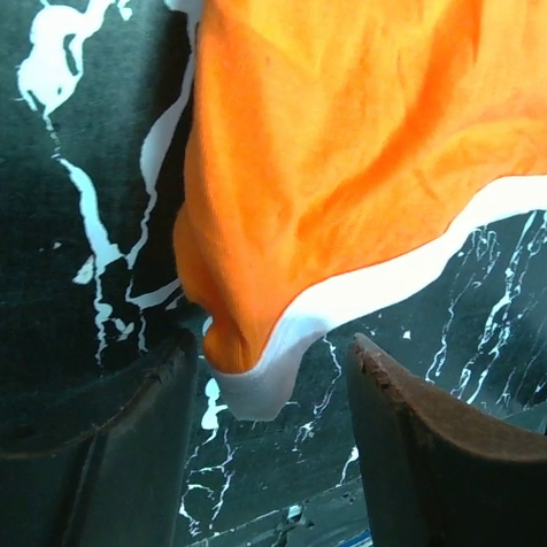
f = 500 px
Input: how much further forward from the gripper tips to the orange fabric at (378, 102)
Report lengths in millimeters. Format: JSON
Output: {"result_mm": 42}
Input: how far left-right is the orange fabric relative to the hand
Report lengths in millimeters. Format: JSON Count left as positive.
Output: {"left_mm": -30}
